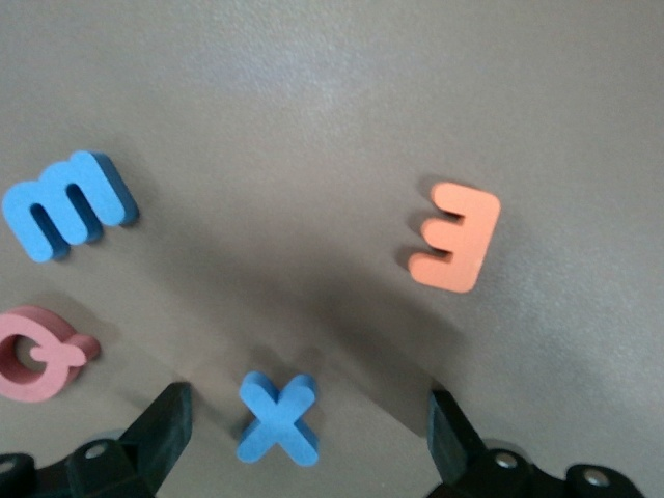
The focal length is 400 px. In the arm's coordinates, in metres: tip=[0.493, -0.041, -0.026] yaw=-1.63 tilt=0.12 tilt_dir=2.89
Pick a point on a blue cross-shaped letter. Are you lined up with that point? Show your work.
Blue cross-shaped letter: pixel (277, 410)
Where the gripper would land: (310, 405)
Error right in the image ≈ -0.009 m
Error up in the image ≈ 0.015 m
Image right, in the arm's axes = (cos(yaw), sin(yaw)) = (cos(-1.63), sin(-1.63)) = (-0.059, -0.998)
Image up, in the arm's axes = (-sin(yaw), cos(yaw)) = (0.998, -0.059)
Move = error right × image right + error up × image up = -0.009 × (-0.059, -0.998) + 0.015 × (0.998, -0.059) = (0.016, 0.008) m
Target = tip + move = (0.493, -0.041) + (0.016, 0.008) = (0.509, -0.033) m
Length of the move = √(0.016² + 0.008²) = 0.018 m
Lined up (within 0.02 m)? 0.018 < 0.02, so yes
